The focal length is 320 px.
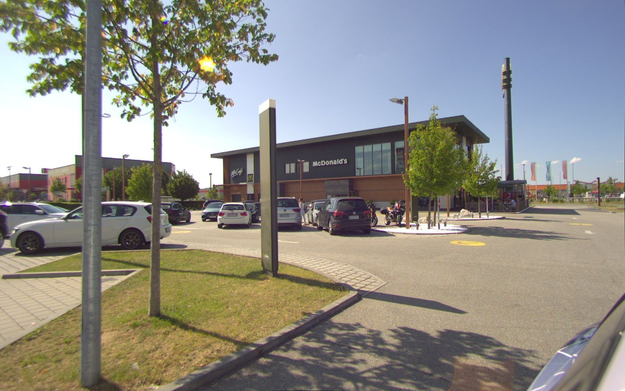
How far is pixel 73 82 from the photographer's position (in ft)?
12.0

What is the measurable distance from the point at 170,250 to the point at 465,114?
101ft

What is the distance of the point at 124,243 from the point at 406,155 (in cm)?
1161

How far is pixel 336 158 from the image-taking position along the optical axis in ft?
140

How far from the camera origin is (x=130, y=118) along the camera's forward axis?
12.1ft

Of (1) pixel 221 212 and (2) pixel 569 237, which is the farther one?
(1) pixel 221 212

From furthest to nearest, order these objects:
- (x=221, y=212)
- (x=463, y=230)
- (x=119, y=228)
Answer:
1. (x=221, y=212)
2. (x=463, y=230)
3. (x=119, y=228)

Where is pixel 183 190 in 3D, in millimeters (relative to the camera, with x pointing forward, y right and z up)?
(54231, -20914, 220)

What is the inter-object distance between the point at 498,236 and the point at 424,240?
314 cm

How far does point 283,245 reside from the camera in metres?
10.4

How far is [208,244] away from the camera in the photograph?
10882 millimetres

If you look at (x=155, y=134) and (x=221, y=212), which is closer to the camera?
(x=155, y=134)

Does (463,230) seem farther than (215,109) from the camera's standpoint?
Yes

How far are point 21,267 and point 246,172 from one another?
4608 centimetres

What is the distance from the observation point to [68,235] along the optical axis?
30.7 ft

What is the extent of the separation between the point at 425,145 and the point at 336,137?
2695 cm

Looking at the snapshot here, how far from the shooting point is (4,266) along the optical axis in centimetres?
751

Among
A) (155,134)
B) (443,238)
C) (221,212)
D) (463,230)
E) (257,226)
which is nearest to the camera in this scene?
(155,134)

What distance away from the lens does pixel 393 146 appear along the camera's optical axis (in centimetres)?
3788

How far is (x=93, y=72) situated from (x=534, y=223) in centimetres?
2029

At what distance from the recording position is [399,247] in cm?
949

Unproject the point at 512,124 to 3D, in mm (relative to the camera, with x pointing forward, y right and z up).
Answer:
(44087, 27818, 8856)

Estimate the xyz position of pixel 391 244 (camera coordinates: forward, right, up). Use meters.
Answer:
(10.25, 2.65, -1.60)
